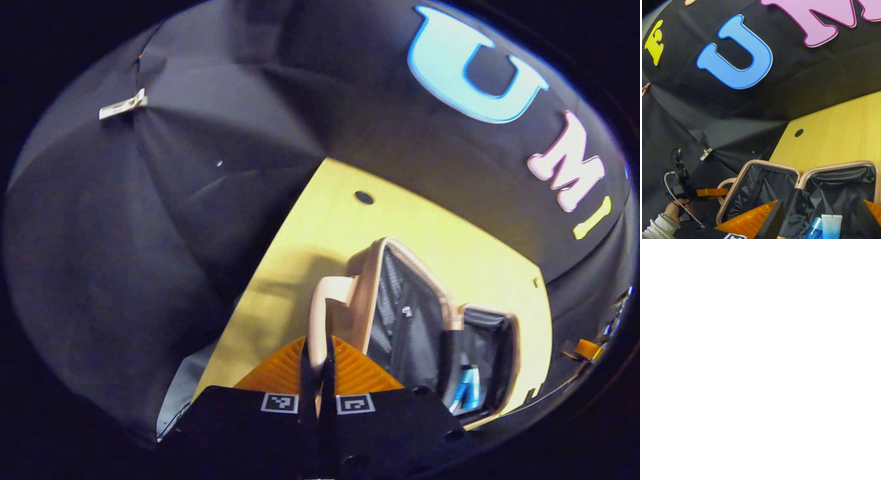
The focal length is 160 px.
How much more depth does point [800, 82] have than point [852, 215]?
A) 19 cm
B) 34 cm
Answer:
B
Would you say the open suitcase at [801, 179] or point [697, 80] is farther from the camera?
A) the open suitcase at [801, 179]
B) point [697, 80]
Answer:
B
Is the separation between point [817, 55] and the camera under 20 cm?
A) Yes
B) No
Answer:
B
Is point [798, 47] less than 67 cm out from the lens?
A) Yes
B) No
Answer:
A
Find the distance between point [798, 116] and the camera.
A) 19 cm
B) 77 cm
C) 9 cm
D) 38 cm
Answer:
B
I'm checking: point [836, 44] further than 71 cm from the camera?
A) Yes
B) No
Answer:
B
